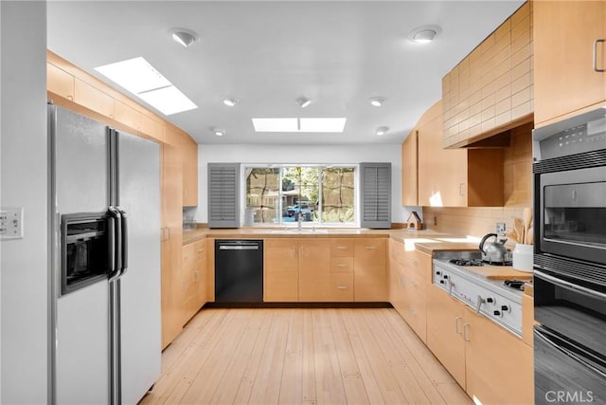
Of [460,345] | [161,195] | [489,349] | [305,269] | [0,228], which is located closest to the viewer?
[0,228]

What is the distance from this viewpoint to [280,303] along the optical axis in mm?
4512

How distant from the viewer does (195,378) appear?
2.67 metres

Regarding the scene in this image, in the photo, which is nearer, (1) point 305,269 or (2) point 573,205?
(2) point 573,205

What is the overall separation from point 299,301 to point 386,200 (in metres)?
1.79

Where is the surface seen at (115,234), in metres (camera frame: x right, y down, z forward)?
(-0.97, 0.17, 1.91)

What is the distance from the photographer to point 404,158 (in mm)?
4965

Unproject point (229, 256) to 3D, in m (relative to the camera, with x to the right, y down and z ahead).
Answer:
(-0.90, 0.66, 4.51)

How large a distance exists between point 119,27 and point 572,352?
2747 mm

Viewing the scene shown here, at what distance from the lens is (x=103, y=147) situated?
187cm

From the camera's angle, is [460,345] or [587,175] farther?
[460,345]

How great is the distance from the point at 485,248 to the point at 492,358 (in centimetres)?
90

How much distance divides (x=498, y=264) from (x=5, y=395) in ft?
8.79

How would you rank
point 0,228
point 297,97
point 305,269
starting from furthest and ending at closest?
point 305,269 → point 297,97 → point 0,228

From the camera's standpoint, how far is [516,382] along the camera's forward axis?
1740 millimetres

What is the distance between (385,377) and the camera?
2674 millimetres

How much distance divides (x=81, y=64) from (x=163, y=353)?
2326mm

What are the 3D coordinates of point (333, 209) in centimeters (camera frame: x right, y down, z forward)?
(44, 10, 531)

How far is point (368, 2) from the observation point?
2.04 meters

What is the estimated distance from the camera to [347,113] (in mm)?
4020

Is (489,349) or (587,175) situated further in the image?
(489,349)

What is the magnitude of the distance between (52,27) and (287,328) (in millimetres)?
3096

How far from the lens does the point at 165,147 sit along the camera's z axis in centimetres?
301
